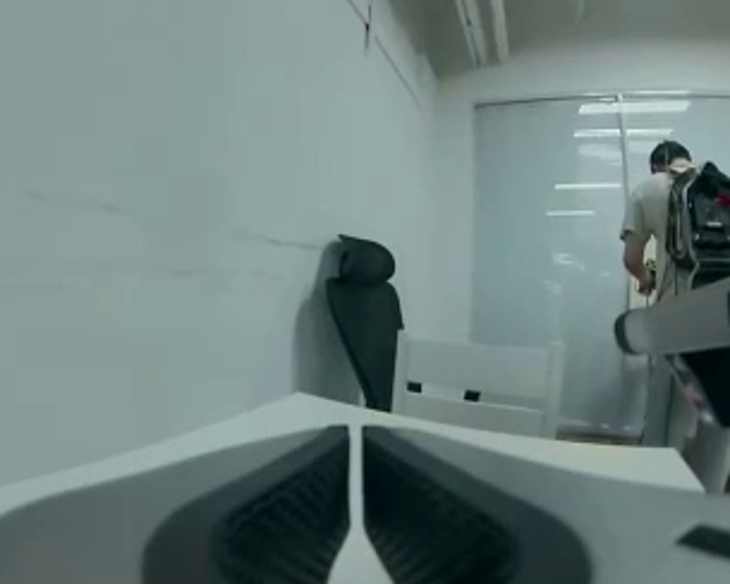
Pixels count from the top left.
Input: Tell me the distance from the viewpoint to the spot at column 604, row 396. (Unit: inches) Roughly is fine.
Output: 85 in
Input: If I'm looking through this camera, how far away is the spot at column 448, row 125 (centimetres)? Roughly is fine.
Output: 251 cm
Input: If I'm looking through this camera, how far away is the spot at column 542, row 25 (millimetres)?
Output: 2224 mm
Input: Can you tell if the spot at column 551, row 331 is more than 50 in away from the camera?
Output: Yes
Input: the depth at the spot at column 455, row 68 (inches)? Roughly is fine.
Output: 98 in
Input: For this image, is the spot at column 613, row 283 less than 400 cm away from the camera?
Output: Yes
